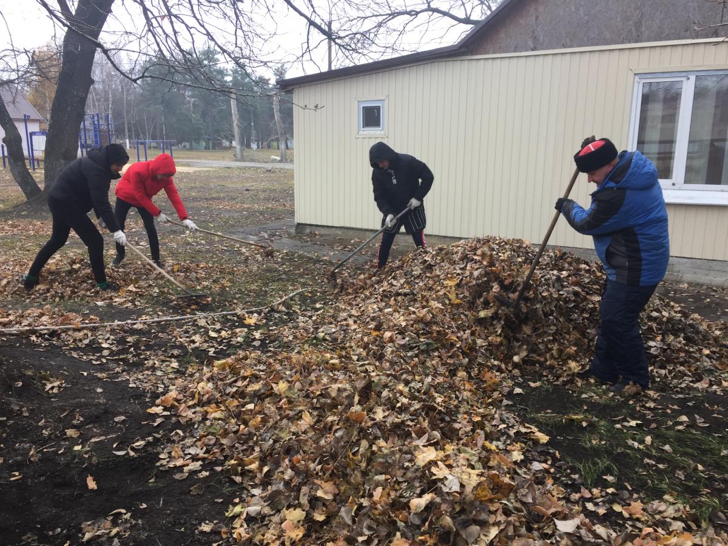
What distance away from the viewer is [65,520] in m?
2.62

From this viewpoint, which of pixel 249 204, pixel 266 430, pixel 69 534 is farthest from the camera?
pixel 249 204

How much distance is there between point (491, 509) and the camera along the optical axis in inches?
98.6

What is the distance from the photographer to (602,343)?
4.27m

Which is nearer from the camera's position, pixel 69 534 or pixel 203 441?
pixel 69 534

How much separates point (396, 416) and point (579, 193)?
5.59 m

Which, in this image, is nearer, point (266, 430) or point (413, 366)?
point (266, 430)

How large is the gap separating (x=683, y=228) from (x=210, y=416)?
6.44 meters

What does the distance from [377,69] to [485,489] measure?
772 centimetres

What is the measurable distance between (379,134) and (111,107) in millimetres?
55220

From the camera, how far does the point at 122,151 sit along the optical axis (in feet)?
19.6

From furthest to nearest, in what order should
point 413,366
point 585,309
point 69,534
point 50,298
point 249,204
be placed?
point 249,204 → point 50,298 → point 585,309 → point 413,366 → point 69,534

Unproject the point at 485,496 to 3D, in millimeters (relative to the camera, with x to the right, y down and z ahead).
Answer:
(550, 1017, 2559)

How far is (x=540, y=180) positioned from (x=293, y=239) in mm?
4317

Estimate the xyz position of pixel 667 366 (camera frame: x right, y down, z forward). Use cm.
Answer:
(241, 74, 446)

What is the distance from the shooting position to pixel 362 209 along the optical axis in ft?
31.9

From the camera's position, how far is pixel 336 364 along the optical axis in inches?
161

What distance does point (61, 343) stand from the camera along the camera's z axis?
15.1 ft

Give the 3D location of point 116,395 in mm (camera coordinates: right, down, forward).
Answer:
(-1677, 831, 3820)

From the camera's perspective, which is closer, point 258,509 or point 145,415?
point 258,509

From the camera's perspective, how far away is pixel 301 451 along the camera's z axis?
3080 millimetres

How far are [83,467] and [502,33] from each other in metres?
7.57

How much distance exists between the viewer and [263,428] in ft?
11.1
